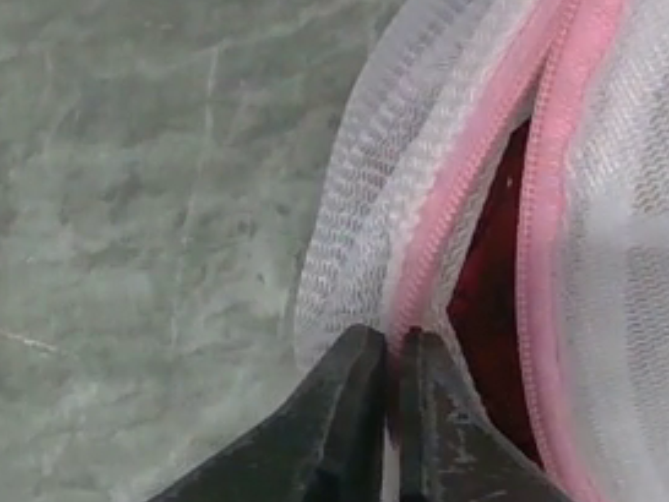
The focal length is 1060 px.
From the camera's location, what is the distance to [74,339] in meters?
0.224

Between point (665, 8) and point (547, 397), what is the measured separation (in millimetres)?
53

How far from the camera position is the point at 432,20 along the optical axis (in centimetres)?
21.8

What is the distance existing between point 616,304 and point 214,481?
0.210 feet

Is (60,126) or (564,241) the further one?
(60,126)

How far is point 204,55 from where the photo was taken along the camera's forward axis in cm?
21.7

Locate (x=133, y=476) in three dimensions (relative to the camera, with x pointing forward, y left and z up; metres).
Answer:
(0.234, 0.043, -0.048)

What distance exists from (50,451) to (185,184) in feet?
0.206

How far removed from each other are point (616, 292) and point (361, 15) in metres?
0.109

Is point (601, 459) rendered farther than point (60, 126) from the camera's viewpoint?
No

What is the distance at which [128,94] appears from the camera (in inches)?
8.47

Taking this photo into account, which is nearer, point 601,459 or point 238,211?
point 601,459

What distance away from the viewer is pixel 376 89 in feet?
0.723

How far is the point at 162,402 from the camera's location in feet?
0.762

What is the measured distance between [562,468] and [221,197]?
10.8cm

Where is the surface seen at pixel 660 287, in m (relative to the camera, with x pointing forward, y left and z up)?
(0.134, -0.042, -0.005)

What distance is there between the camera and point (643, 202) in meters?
0.132

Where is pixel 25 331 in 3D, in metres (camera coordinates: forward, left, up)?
(0.221, 0.062, -0.016)

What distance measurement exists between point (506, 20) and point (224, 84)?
0.089m

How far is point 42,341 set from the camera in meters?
0.222

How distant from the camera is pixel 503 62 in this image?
0.138 metres
